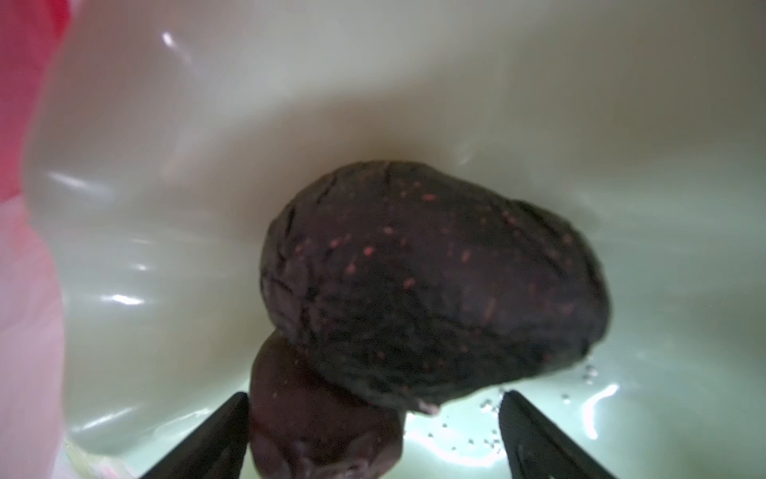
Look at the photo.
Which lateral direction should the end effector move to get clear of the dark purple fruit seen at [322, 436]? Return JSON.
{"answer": "right"}
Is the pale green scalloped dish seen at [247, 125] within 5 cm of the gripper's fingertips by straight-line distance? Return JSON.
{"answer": false}
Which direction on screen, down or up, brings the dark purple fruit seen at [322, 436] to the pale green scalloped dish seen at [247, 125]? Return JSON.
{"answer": "up"}
